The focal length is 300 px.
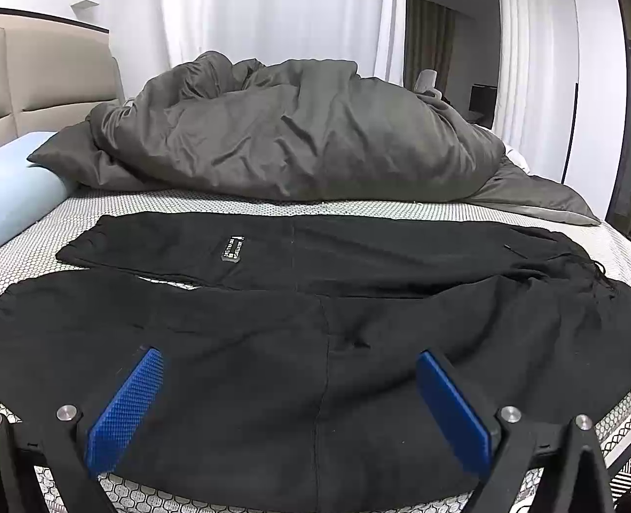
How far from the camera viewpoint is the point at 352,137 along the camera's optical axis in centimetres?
67.0

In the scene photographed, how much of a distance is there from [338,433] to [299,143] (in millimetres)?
635

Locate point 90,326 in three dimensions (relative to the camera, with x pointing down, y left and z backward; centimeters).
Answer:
(7.1, 23.4, -24.9)

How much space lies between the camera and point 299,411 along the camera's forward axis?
189mm

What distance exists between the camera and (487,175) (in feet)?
2.56

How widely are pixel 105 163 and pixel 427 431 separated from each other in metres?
0.88

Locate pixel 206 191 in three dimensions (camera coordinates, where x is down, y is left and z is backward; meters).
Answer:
(-0.158, 0.259, -0.689)

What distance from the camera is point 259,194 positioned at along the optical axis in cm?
68.7

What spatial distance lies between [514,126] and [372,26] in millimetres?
1586

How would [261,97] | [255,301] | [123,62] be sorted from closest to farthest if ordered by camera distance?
[255,301] < [261,97] < [123,62]

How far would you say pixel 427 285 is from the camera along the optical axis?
0.41 metres

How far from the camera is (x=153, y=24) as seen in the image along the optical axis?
166.0cm

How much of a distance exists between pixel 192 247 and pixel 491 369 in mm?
441

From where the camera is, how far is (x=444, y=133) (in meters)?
0.70

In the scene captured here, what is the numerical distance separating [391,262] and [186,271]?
0.32 metres

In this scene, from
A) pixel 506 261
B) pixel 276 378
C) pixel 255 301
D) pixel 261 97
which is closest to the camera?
pixel 276 378

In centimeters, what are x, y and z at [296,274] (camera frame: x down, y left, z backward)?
(2.4, 2.6, -42.0)

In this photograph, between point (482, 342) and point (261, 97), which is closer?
point (482, 342)

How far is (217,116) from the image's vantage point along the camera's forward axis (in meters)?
0.70

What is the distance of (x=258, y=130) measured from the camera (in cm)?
69.3

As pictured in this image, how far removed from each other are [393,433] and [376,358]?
0.07 meters
